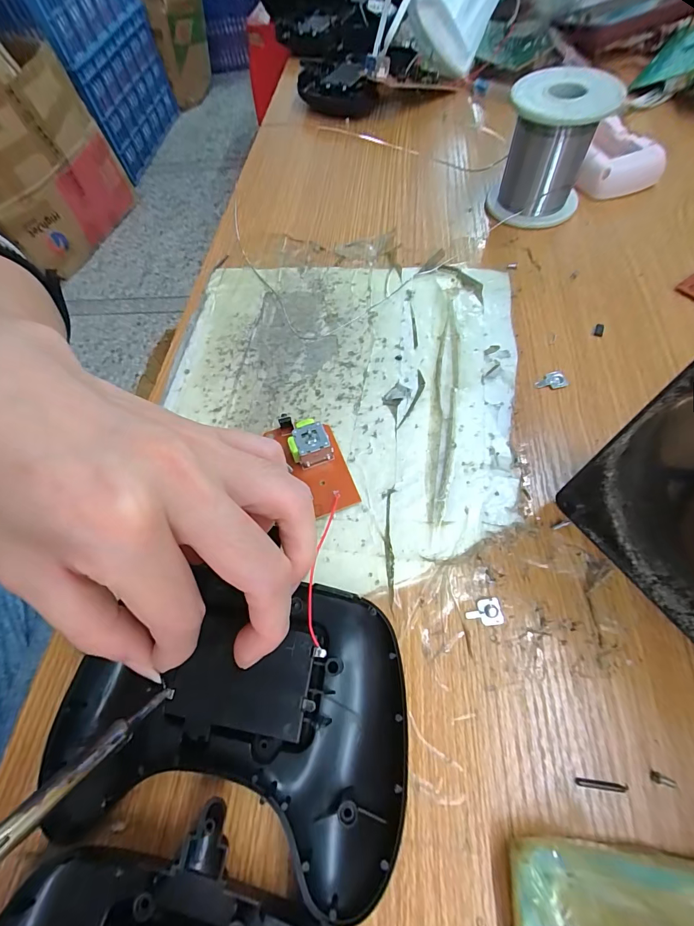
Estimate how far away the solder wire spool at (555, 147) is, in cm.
24.7
